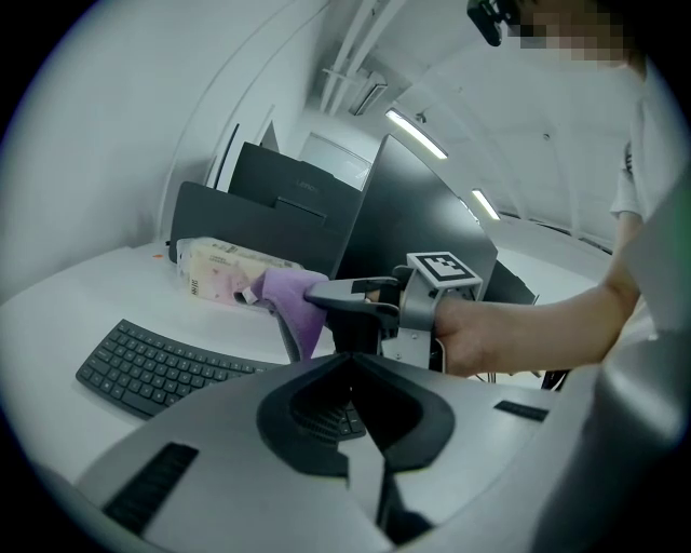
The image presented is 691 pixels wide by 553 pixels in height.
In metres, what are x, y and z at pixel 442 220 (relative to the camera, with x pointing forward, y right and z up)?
(0.302, 0.195, 0.111)

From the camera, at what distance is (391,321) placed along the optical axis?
15.6cm

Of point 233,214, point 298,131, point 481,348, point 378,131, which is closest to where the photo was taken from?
point 481,348

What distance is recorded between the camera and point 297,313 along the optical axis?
0.169 metres

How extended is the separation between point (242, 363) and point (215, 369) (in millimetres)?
45

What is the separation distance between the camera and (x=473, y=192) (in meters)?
2.556

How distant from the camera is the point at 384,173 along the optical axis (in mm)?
226

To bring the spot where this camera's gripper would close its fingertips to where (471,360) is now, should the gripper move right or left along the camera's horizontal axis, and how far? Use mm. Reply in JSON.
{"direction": "right", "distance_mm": 96}

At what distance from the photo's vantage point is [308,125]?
80.76 inches

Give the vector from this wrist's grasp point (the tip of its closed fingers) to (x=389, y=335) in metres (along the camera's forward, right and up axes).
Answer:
(0.050, 0.035, -0.010)

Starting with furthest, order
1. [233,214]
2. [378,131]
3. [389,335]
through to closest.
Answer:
[378,131] → [233,214] → [389,335]

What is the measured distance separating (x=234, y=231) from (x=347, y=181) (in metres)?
2.684

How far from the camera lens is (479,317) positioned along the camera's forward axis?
0.391ft

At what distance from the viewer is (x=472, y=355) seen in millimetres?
109

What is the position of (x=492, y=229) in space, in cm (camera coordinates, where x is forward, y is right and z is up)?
(381.4, 431.4, 132.9)

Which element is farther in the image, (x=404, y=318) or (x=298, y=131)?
(x=298, y=131)

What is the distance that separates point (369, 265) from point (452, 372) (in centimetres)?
18.2

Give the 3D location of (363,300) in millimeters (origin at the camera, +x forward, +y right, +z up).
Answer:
(156, 15, -26)

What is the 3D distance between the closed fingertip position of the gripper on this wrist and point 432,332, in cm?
6.9

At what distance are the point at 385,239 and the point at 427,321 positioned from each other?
0.530ft

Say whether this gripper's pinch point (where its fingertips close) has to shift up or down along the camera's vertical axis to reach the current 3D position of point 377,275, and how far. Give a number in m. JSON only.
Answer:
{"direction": "up", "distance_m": 0.050}

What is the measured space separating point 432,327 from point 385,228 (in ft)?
0.566

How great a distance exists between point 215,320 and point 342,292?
308 mm

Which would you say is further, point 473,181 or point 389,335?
point 473,181

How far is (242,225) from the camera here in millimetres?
388

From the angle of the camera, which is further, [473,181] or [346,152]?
[473,181]

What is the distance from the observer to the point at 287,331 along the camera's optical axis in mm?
169
